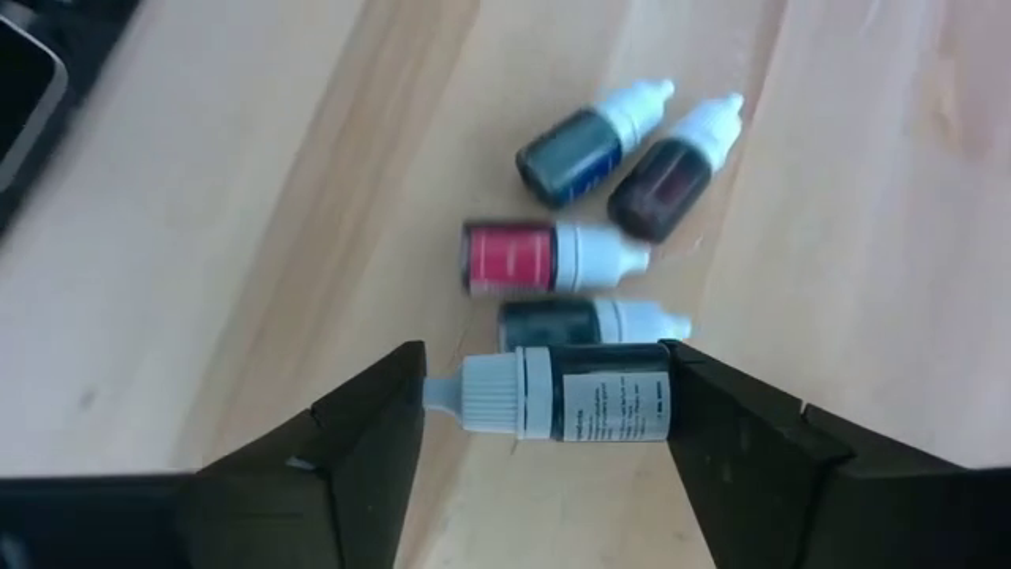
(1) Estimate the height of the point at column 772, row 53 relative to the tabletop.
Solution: It's 0.000 m up.
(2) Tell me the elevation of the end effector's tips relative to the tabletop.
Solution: The drop is 0.029 m.
